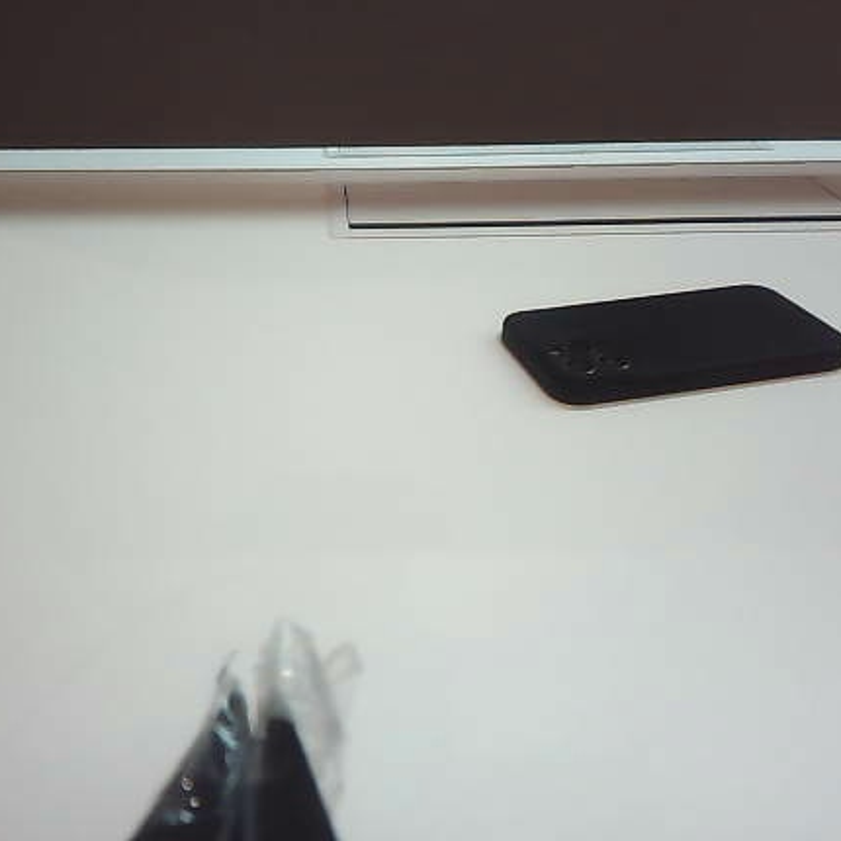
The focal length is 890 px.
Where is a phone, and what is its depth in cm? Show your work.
Position in the image: (615, 351)
Endpoints: (521, 361), (828, 324)
Size in the image = √((828 − 521)² + (361 − 324)²) = 309 px
True size ≈ 17.0 cm
Depth = focal length × true size / size in the image = 890 × 17.0 / 309 = 49.0 cm
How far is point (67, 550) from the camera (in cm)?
33.8
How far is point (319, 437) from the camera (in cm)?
40.4
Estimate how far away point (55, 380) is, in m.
0.448
